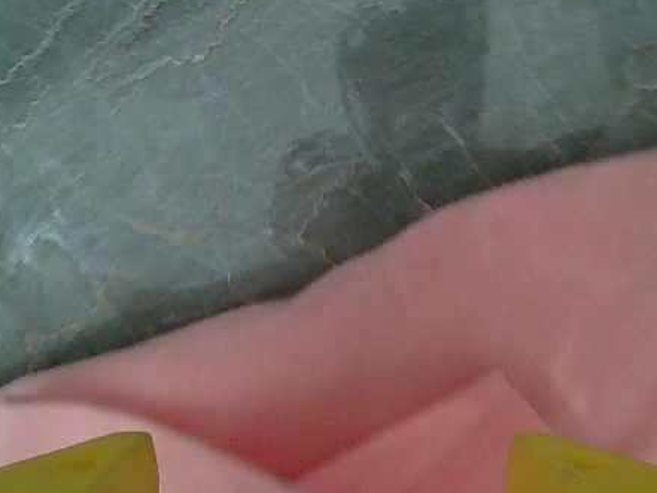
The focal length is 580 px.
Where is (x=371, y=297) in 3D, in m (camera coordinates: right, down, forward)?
(0.010, 0.012, 0.135)

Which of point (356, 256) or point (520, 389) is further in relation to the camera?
point (356, 256)

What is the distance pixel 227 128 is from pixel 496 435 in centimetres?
9.7

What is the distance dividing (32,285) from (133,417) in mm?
61

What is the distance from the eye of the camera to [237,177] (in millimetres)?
150

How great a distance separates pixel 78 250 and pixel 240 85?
67 millimetres

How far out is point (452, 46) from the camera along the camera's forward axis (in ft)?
0.435

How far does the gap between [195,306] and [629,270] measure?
0.358 feet

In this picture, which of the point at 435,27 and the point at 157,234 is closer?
the point at 435,27

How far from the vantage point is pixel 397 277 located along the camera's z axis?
0.439 ft

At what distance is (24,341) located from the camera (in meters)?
0.177

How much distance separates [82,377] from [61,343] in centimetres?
3.2

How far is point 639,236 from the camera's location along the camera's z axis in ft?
0.383

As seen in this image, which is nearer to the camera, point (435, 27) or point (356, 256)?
point (435, 27)

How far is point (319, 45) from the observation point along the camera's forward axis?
137mm

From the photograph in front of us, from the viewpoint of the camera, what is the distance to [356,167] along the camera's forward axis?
0.144m

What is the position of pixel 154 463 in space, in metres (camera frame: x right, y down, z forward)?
(-0.028, 0.035, 0.095)

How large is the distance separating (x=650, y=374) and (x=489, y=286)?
0.037 m

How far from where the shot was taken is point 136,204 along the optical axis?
15.7 cm

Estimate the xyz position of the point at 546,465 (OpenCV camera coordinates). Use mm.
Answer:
(29, 29, 78)

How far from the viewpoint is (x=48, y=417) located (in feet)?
0.460
